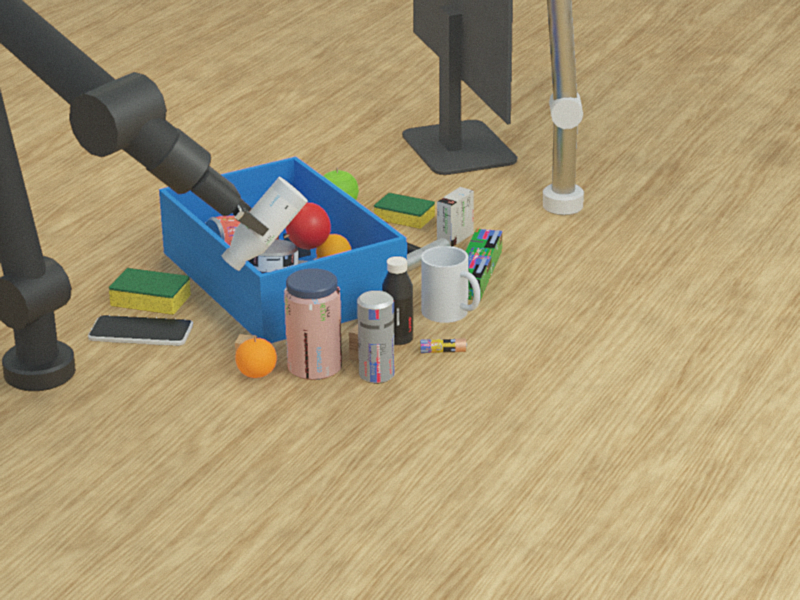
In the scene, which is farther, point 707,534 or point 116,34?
point 116,34

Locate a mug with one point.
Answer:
[446, 284]

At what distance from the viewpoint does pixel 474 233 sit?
3186 mm

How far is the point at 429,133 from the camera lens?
3646mm

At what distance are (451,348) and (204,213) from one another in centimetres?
57.3

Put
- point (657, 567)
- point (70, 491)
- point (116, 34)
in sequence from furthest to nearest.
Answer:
point (116, 34), point (70, 491), point (657, 567)

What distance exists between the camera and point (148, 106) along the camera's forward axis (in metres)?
2.333

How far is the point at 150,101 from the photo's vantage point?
2.336 meters

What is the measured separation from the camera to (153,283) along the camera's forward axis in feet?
9.991

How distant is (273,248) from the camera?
3.042 m

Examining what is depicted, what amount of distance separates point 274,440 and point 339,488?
6.20 inches

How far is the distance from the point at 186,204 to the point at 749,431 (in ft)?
3.472

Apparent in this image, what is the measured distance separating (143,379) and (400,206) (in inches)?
26.30

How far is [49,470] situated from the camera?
2.626 m

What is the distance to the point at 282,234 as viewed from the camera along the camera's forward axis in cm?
327.5

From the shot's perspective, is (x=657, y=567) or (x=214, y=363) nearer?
(x=657, y=567)

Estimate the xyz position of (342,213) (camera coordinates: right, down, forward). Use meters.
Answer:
(-0.096, -0.145, 3.156)

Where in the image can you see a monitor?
(476, 62)

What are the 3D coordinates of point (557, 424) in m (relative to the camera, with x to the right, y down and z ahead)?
(0.227, 0.180, 2.717)
